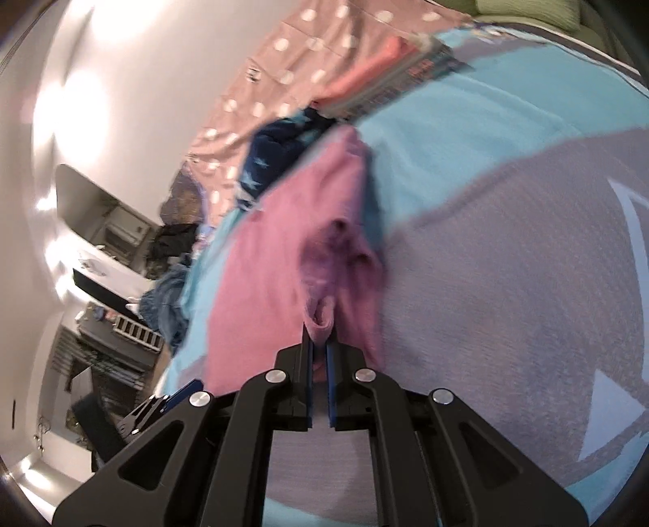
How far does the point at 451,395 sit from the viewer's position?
6.4 cm

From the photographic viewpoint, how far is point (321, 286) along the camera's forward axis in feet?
0.435

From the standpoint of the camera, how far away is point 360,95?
29.2 cm

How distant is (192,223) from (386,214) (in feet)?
4.723

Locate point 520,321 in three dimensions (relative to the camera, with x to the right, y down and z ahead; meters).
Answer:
(0.085, 0.025, 0.080)

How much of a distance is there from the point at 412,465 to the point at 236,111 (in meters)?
1.299

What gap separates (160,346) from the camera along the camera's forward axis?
3.439 m

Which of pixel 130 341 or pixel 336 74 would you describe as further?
pixel 130 341

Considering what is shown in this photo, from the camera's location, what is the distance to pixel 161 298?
967mm

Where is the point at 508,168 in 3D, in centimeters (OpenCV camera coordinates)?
(11.6, -5.9, 11.4)

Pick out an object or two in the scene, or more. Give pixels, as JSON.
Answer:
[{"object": "pink garment", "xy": [259, 283]}]

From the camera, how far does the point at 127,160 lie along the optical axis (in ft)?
4.128

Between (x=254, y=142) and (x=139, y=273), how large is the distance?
10.598 feet

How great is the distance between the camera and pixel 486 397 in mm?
75

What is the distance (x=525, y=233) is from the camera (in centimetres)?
9.3

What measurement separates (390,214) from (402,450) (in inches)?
6.05

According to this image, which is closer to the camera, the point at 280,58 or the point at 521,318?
the point at 521,318

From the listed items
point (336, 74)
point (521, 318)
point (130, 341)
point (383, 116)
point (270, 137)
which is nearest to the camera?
point (521, 318)
